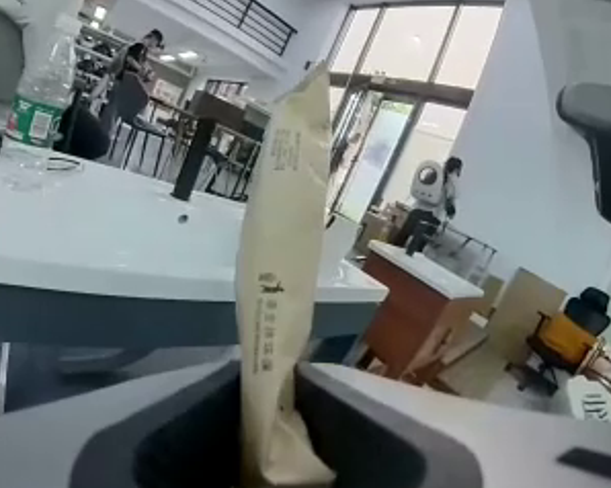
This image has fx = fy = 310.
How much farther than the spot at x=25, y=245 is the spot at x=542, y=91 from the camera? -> 2.95 m
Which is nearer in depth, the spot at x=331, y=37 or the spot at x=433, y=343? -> the spot at x=433, y=343
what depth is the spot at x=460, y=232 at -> 3.41 m
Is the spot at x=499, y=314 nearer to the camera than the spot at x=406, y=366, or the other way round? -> the spot at x=406, y=366
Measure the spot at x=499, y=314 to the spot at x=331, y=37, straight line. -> 5.61 m
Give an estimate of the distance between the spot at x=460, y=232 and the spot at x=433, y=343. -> 2.60 m
